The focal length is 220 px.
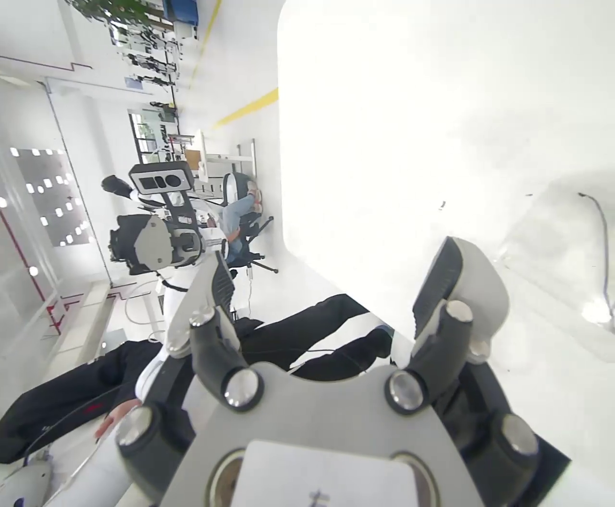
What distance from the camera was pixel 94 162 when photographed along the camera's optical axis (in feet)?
15.80

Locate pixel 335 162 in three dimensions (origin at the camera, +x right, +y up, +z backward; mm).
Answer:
(18, 141, -401)

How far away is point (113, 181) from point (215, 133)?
2549 millimetres

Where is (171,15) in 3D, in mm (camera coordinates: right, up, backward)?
(-2740, 3943, -3790)

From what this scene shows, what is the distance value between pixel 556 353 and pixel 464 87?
26.4 cm

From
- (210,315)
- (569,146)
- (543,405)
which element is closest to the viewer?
(210,315)

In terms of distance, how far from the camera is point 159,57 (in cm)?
488.6

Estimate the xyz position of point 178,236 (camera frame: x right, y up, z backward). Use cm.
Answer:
(-18.9, 0.0, -27.4)

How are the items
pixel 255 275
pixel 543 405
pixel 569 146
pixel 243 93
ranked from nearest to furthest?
pixel 569 146 → pixel 543 405 → pixel 243 93 → pixel 255 275

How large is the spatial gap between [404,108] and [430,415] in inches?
12.26

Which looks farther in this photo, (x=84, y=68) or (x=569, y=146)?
(x=84, y=68)

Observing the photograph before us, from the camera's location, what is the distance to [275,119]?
2.11 meters

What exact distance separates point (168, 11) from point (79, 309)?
621.4 cm

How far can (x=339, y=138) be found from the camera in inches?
14.97

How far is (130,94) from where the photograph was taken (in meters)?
5.15

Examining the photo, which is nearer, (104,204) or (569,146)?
(569,146)

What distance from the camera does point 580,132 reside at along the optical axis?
0.16m

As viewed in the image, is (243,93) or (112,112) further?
(112,112)

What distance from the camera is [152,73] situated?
519.7 cm

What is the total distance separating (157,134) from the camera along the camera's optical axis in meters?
5.43

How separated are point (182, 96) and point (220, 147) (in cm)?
296.7

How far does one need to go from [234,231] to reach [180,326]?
8.246 feet

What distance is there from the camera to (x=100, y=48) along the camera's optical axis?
452.5 centimetres
